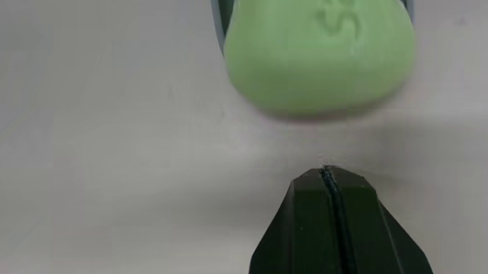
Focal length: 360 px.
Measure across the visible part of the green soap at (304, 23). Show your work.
Real span ≈ 4.6 cm
Edge pixels: (230, 23), (411, 23)
Apparent span = 411 - 230 = 181 px
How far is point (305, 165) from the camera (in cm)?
10.6
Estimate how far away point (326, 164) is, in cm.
10.5
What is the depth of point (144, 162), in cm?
10.9
